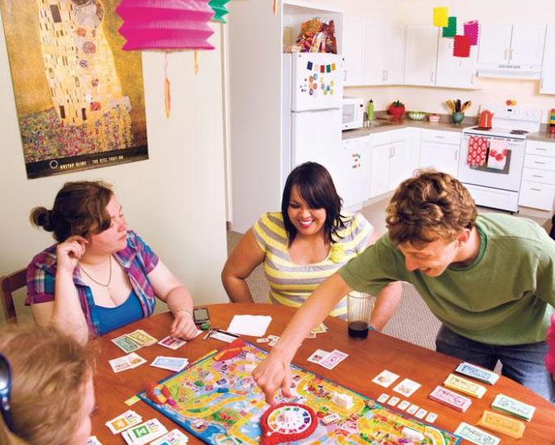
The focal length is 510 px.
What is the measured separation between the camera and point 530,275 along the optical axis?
1.43m

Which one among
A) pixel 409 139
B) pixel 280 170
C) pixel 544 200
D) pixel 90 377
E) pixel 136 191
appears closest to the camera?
pixel 90 377

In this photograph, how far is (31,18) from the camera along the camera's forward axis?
2.16 metres

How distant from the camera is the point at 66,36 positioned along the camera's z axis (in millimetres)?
2296

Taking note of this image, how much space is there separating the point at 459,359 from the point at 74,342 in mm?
1229

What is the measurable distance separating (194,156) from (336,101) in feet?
8.11

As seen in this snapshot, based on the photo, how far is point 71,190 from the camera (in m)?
1.84

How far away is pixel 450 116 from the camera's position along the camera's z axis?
6.78 m

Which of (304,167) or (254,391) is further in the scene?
(304,167)

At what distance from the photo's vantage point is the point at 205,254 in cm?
319

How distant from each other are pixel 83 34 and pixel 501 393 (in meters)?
2.24

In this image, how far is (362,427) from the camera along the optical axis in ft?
4.26

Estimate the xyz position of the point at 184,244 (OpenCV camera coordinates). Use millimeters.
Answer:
(-558, 129, 3042)

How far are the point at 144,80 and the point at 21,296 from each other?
1217 millimetres

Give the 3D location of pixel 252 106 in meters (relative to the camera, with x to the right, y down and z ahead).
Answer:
(-0.24, -1.09, 4.78)

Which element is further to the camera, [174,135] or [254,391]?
[174,135]

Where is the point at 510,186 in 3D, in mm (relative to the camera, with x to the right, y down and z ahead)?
(2635, -404, 5745)

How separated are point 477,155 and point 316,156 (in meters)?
2.17

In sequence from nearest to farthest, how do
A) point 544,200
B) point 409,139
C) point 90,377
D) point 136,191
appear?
point 90,377 → point 136,191 → point 544,200 → point 409,139

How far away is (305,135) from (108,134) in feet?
8.17

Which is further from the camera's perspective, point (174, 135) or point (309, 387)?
point (174, 135)

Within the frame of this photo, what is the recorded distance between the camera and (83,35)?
2.36 metres

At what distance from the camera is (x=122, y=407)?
1401 mm
